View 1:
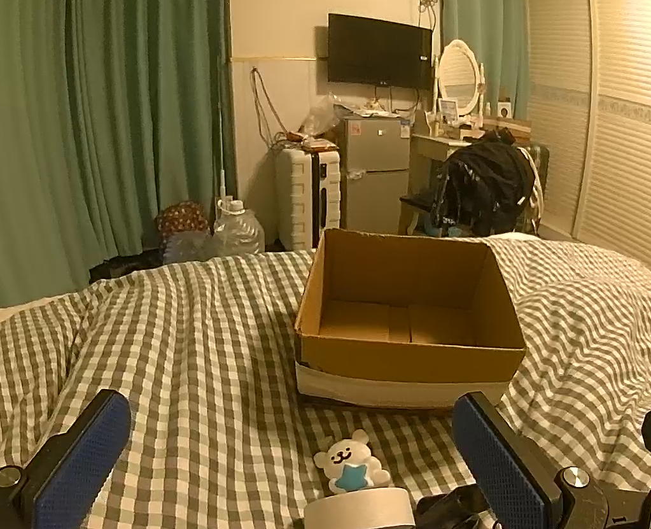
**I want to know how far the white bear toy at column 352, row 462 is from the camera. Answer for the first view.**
The camera is 0.28 m from the white bear toy at column 352, row 462.

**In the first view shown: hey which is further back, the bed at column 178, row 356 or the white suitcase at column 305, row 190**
The white suitcase sits farther back.

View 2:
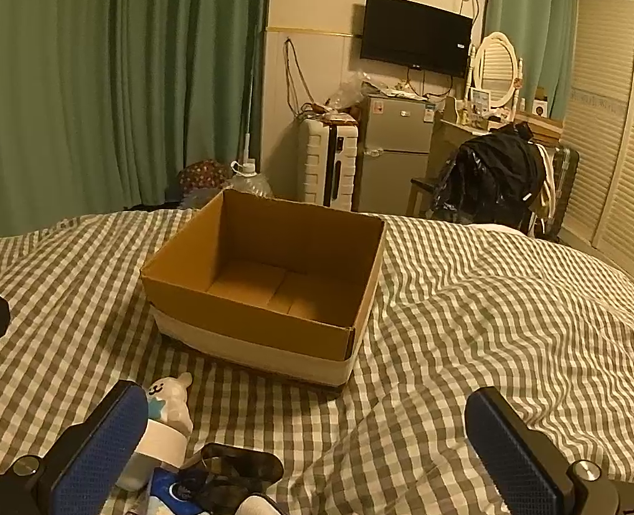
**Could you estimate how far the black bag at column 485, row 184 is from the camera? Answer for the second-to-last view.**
Roughly 1.43 m.

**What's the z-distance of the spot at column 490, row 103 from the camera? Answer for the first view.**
The spot at column 490, row 103 sits about 2.45 m away.

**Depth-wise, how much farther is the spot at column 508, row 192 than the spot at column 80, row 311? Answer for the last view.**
The gap is 0.98 m.

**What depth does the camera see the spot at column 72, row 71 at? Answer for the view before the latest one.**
It's roughly 1.58 m from the lens.

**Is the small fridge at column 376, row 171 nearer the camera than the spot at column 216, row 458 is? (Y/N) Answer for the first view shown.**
N

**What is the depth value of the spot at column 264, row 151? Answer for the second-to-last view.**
I'd estimate 2.19 m.

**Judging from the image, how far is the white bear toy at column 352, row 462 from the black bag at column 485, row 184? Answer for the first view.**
I'd say 1.37 m.

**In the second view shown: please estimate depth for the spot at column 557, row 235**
I'd say 2.46 m.

